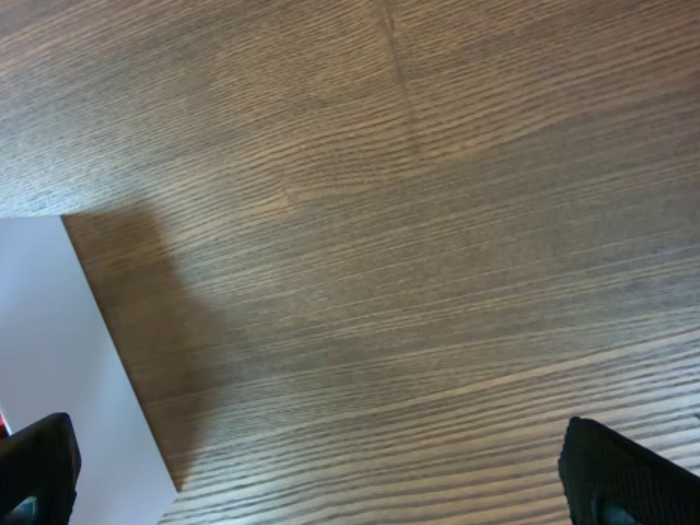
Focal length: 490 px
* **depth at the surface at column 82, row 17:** 0.268 metres.
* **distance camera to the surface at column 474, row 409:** 0.274 metres.
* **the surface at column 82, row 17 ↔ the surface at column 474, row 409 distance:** 0.314 metres.
